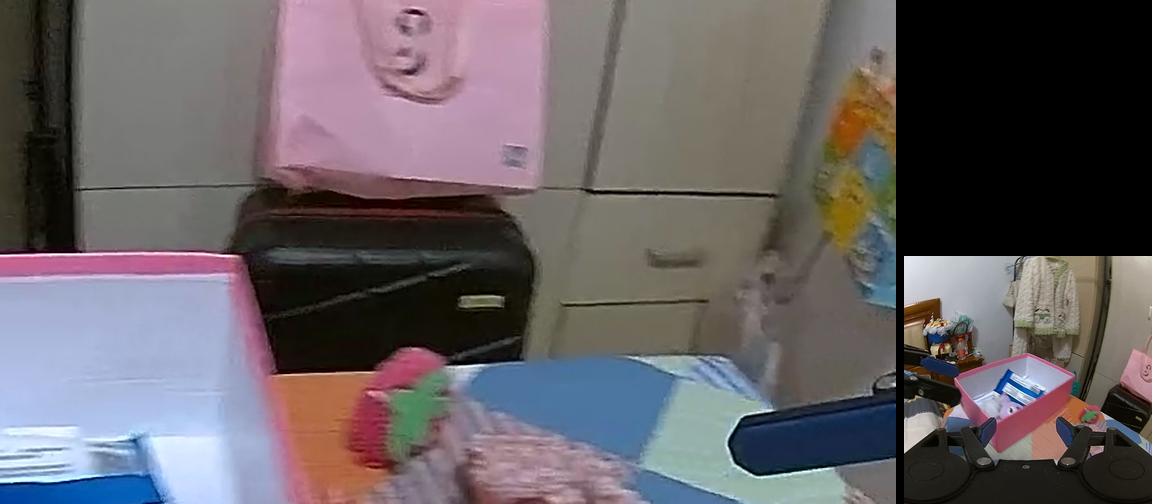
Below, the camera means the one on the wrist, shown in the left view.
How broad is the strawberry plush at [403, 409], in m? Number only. 0.044
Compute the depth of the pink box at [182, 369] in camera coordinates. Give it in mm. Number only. 472
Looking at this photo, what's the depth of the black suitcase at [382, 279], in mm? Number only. 1056
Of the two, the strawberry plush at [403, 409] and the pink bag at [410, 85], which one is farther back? pink bag
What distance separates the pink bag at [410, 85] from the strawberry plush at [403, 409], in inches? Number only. 25.5
